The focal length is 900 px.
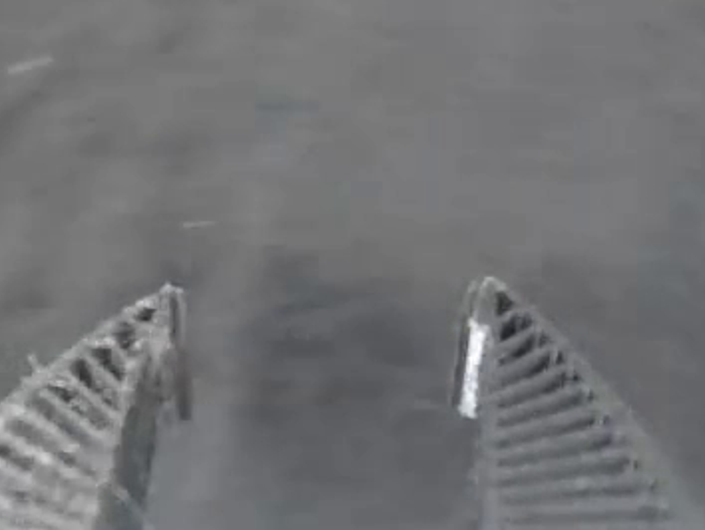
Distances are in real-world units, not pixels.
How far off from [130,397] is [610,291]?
0.246 ft

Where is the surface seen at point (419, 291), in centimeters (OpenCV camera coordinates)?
(1.0, 0.4, 14.1)

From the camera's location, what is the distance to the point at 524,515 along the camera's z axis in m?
0.094

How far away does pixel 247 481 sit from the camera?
0.459 ft

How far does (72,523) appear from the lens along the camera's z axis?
89 millimetres

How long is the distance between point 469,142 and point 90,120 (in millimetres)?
60

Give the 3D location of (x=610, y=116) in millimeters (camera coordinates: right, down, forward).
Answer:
(40, -23, 142)

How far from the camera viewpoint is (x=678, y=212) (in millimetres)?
142

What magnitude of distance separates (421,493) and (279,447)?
0.022 meters

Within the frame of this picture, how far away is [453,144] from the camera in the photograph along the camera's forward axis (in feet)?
0.464

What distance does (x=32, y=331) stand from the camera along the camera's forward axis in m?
0.139

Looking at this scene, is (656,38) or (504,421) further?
(656,38)

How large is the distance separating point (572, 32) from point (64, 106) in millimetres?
81

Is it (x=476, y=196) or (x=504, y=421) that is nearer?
(x=504, y=421)

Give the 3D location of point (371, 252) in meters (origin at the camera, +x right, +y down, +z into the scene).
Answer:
(0.003, -0.002, 0.141)

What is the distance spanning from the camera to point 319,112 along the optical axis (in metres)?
0.141

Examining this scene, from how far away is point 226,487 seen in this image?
0.140 meters

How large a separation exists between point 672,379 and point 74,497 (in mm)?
91

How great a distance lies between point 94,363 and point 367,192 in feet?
0.169

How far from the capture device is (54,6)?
0.459 ft
